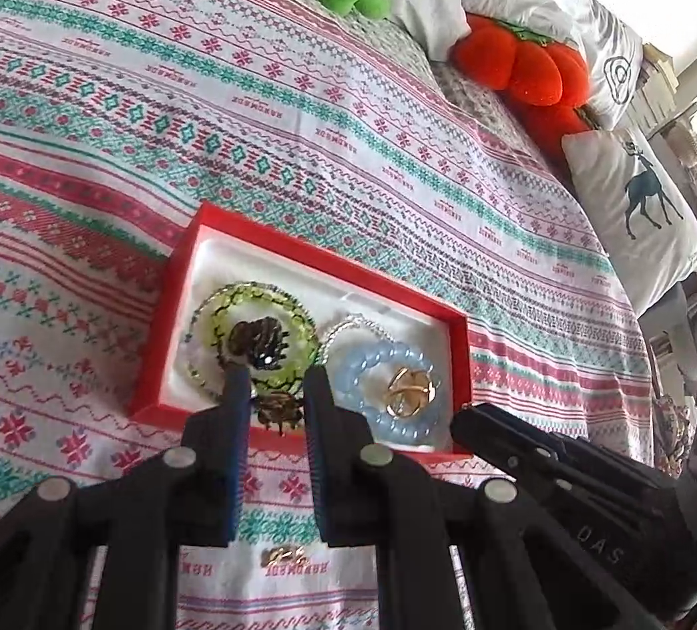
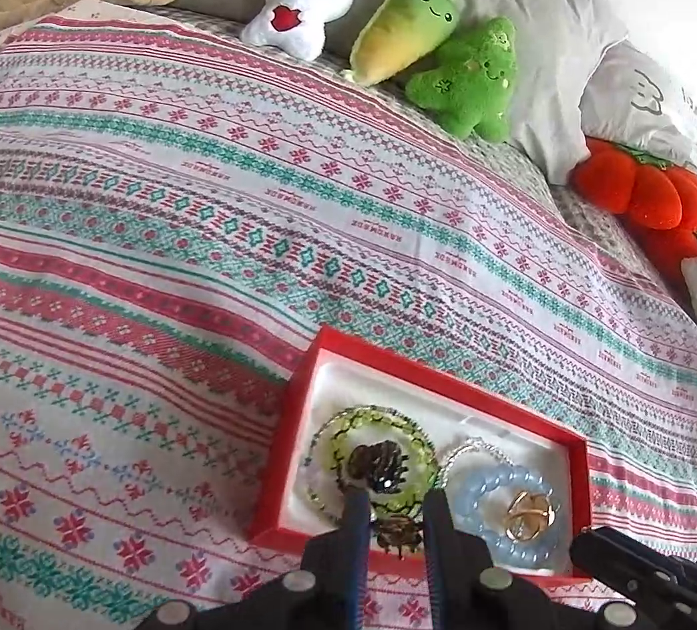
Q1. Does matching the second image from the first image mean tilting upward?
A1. yes

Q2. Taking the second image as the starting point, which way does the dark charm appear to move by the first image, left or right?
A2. left

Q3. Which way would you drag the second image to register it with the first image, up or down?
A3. up

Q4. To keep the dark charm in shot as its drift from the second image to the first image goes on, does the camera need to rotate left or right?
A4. left

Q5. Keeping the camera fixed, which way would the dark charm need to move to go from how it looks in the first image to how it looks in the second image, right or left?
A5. right

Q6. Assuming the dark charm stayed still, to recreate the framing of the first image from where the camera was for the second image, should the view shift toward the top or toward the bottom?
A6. toward the bottom

